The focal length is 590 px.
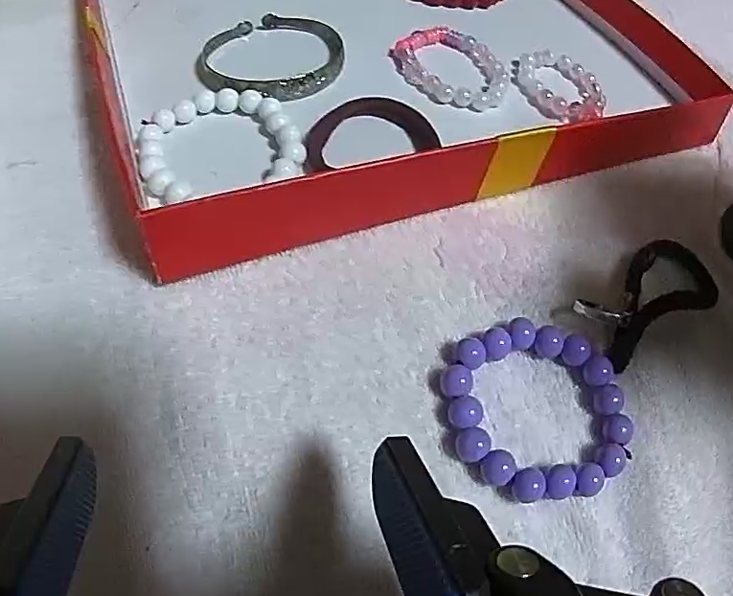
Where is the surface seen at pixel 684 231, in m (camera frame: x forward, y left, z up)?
(0.208, -0.128, 0.025)

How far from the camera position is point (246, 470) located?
0.483 feet

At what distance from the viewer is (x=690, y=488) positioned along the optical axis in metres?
0.154

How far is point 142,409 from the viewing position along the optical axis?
15.3 centimetres

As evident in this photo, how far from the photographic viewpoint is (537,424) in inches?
6.34

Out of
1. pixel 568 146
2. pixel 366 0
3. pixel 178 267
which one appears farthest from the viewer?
pixel 366 0

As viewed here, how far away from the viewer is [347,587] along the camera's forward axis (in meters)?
0.134

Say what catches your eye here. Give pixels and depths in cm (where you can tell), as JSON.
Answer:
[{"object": "dark hair band", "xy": [375, 129]}, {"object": "silver bangle", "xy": [271, 62]}, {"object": "shallow red box", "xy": [422, 202], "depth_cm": 19.2}, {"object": "black hair tie", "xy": [665, 283]}, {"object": "purple bead bracelet", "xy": [536, 407]}]

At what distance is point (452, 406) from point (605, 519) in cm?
5.6

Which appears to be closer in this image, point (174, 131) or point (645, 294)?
point (645, 294)

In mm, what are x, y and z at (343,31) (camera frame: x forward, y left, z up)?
(259, 6, 125)

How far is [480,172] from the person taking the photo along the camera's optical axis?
0.626ft

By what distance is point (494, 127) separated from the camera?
22.6 centimetres

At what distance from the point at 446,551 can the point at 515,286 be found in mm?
116

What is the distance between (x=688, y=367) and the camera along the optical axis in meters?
0.176

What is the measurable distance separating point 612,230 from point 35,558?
0.203 metres

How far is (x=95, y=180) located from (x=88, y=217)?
0.020 meters

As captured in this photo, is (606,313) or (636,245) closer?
(606,313)
